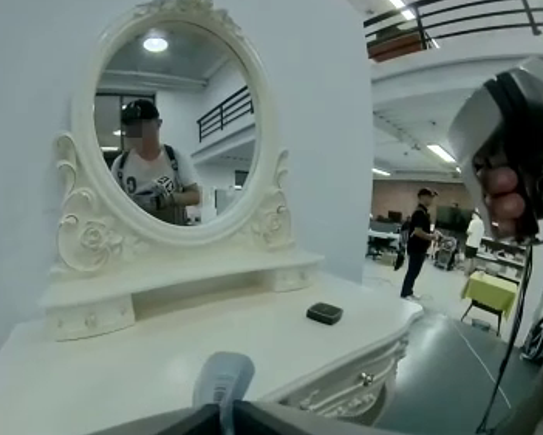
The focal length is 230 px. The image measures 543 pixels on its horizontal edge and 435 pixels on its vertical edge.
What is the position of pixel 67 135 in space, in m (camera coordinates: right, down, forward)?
(-0.407, -0.205, 0.392)

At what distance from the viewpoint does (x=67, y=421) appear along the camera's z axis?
5.58 inches

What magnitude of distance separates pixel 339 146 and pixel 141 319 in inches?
36.88

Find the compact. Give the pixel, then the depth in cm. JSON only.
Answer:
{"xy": [322, 313], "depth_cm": 47.8}

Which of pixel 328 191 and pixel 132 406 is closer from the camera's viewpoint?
pixel 132 406

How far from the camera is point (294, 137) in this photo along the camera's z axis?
2.672 feet

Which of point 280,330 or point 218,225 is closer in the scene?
point 280,330

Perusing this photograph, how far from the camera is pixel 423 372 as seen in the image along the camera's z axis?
1.242 m

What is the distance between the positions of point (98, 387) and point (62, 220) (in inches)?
14.39

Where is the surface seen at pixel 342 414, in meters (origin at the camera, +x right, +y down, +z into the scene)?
(0.183, 0.418, 0.404)

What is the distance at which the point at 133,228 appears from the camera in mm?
488

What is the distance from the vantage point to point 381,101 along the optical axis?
2831 millimetres

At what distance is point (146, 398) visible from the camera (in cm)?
21.4

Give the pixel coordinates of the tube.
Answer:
(223, 409)

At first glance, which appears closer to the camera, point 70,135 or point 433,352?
point 70,135

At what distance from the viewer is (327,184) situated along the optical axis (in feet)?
3.080

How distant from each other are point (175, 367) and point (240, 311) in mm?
230

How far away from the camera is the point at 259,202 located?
2.343 feet

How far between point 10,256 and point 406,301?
3.378ft
